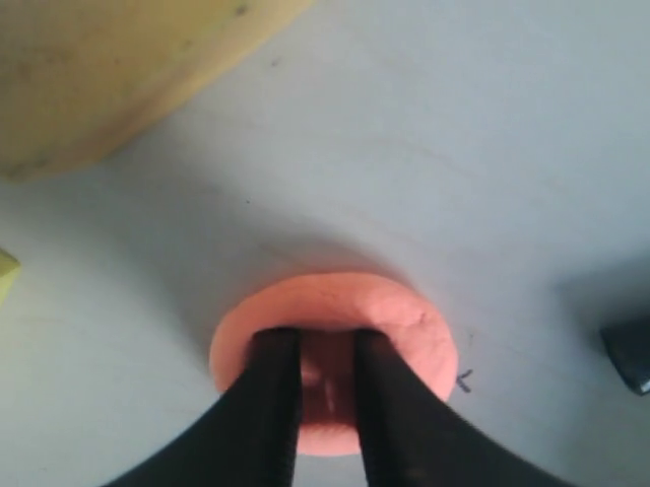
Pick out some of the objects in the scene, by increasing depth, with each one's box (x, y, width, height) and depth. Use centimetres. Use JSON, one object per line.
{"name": "yellow block", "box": [0, 0, 310, 180], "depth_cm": 8.2}
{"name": "black plastic object", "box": [600, 319, 50, 77], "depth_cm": 11.8}

